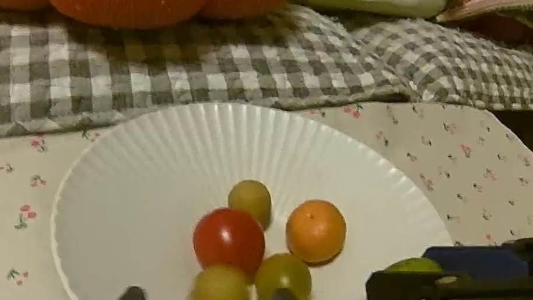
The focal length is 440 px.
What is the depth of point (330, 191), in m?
0.270
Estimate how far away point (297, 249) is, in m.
0.233
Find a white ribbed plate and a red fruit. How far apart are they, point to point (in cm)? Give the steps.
White ribbed plate: at (132, 201), depth ~ 23.2 cm
Red fruit: at (229, 236), depth ~ 21.2 cm
Difference across the image ~ 5.4 cm
Depth difference = 23.2 - 21.2 = 2.0 cm
Total distance = sqrt(difference across the image**2 + depth difference**2) = sqrt(5.4**2 + 2.0**2) = 5.8 cm
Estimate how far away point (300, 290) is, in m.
0.201
